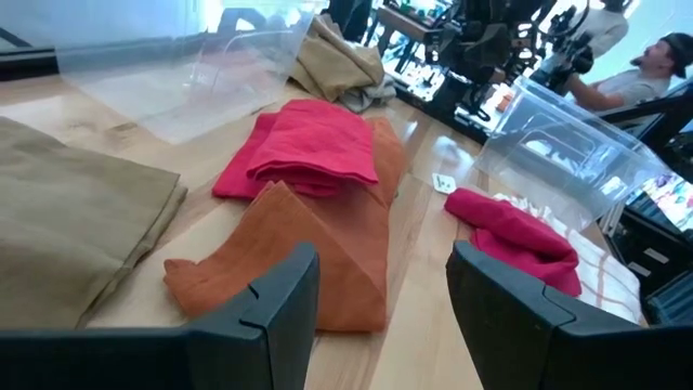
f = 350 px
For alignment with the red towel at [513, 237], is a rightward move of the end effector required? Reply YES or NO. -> YES.
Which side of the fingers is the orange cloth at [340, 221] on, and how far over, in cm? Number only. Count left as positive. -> +1.9
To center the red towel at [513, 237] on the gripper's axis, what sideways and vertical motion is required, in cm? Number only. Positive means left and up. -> -17.3, -11.9
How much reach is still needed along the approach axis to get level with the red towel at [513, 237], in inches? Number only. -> 10.2
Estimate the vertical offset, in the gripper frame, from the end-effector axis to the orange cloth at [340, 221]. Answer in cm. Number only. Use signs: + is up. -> -6.6
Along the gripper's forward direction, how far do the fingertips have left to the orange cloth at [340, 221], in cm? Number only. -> 18.2
